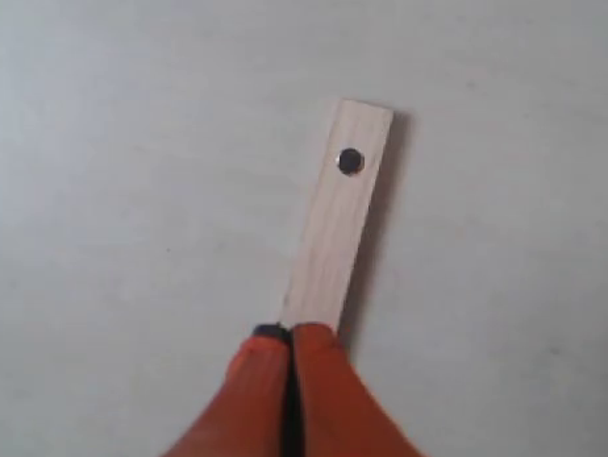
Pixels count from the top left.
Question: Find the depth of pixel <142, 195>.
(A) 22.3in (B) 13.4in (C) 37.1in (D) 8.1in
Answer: (D) 8.1in

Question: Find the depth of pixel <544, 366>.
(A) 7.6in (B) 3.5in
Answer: (A) 7.6in

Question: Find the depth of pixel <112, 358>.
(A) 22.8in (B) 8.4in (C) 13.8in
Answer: (B) 8.4in

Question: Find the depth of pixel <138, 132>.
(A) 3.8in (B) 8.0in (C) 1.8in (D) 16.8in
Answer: (B) 8.0in

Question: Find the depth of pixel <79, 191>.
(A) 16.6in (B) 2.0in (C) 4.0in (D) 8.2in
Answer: (D) 8.2in

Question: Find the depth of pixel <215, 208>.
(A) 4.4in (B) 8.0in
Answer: (B) 8.0in

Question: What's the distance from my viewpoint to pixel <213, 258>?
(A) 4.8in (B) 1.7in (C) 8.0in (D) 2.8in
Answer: (C) 8.0in

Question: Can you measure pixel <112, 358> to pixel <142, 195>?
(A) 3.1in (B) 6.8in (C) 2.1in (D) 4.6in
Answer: (C) 2.1in

